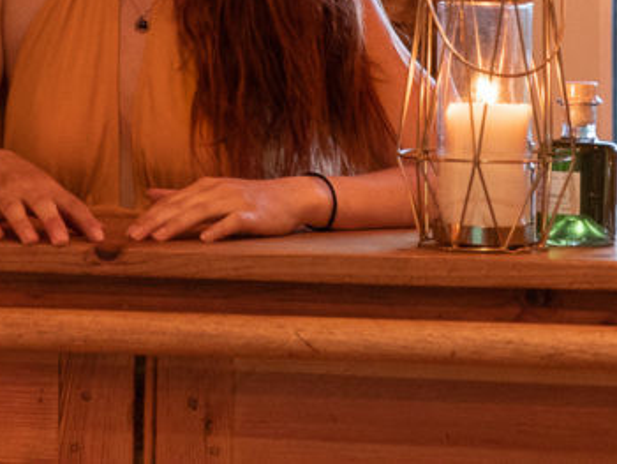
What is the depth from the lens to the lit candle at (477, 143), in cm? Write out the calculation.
Opposite edges: (484, 75), (482, 229)
Real span parallel to the image plane ≈ 12.8 cm
Span in pixels = √((484 - 482)² + (229 - 75)²) = 154 px
Focal length ≈ 3910 px
Depth = focal length · real span / span in pixels = 3910 · 12.8 / 154 = 325.0 cm
